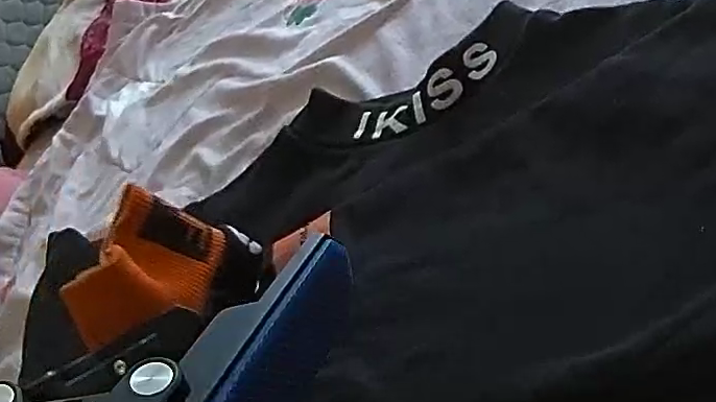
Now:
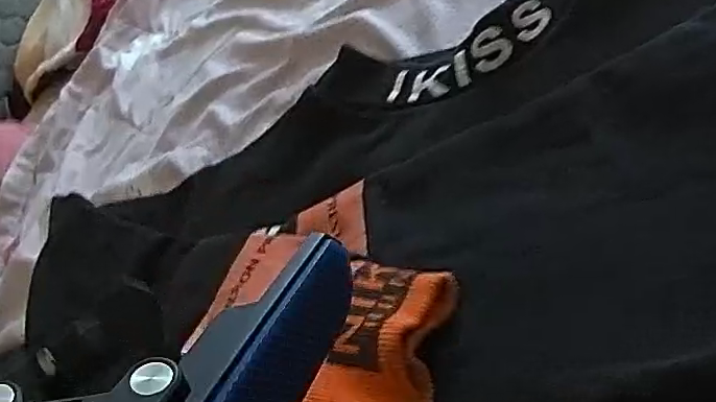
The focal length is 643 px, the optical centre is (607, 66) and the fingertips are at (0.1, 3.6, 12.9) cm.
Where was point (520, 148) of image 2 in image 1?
[473, 176]
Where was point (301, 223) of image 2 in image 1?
[276, 252]
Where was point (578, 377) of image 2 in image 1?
[531, 374]
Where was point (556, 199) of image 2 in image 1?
[502, 220]
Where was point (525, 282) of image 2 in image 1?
[478, 293]
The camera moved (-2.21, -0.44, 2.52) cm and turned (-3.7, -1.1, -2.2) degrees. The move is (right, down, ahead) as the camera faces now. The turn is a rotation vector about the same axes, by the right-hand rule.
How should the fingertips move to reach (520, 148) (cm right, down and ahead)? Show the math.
In image 1: (473, 176)
Lens distortion: too large to triangulate
Estimated depth ≈ 25.4 cm
Right of the camera = (x - centre x) × depth / focal length = (520 - 607) × 25.4 / 643 = -3.4 cm
Down from the camera = (y - centre y) × depth / focal length = (148 - 66) × 25.4 / 643 = 3.2 cm
From the fingertips = (right, down, depth) - fingertips = (-3.4, 3.2, 25.4) - (0.1, 3.6, 12.9) = (-3.5, -0.4, 12.5) cm
Would closing now pinch that exact spot? no
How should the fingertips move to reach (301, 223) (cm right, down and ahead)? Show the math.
In image 1: (276, 252)
Lens distortion: too large to triangulate
Estimated depth ≈ 27.2 cm
Right of the camera ≈ -14.4 cm
Down from the camera ≈ 7.4 cm
From the fingertips = (right, down, depth) - fingertips = (-14.4, 7.4, 27.2) - (0.1, 3.6, 12.9) = (-14.5, 3.8, 14.3) cm
Would closing now pinch that exact spot? no
